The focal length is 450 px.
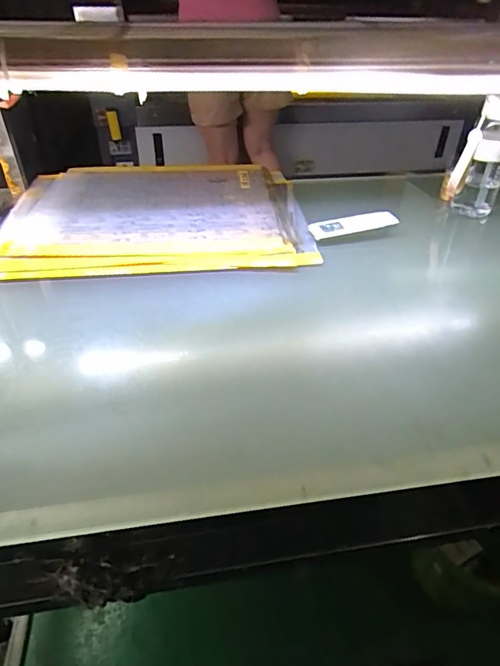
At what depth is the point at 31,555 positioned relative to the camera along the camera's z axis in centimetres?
41.1

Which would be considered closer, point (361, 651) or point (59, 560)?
point (59, 560)

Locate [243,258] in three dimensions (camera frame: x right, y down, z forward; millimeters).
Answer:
(-11, -126, 742)

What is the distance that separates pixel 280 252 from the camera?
29.39 inches

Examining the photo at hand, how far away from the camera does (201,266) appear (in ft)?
2.395

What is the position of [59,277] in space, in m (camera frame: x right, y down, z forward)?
(-0.299, -0.089, 0.700)

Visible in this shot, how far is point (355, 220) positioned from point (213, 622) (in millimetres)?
913

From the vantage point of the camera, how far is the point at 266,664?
0.962 meters

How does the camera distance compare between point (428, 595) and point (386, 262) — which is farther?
point (428, 595)

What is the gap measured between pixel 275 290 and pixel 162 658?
0.840m

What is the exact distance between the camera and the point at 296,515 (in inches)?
17.49

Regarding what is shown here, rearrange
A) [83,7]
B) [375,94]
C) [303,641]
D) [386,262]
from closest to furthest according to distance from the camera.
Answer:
[386,262] → [303,641] → [83,7] → [375,94]

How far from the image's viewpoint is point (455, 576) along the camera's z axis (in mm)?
932

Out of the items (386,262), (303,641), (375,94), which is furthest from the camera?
(375,94)

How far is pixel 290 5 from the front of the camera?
1.524 m

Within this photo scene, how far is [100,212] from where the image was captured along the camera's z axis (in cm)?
83.3

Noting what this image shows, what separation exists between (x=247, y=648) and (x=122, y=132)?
1550 millimetres

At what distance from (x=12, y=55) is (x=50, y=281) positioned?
0.304 meters

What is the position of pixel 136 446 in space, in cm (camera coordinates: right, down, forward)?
(-12.1, 12.0, 48.4)

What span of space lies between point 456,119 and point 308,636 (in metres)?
1.758

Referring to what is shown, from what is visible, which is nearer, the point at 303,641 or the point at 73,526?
the point at 73,526

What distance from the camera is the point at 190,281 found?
2.309 feet

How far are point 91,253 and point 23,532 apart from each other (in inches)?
18.04
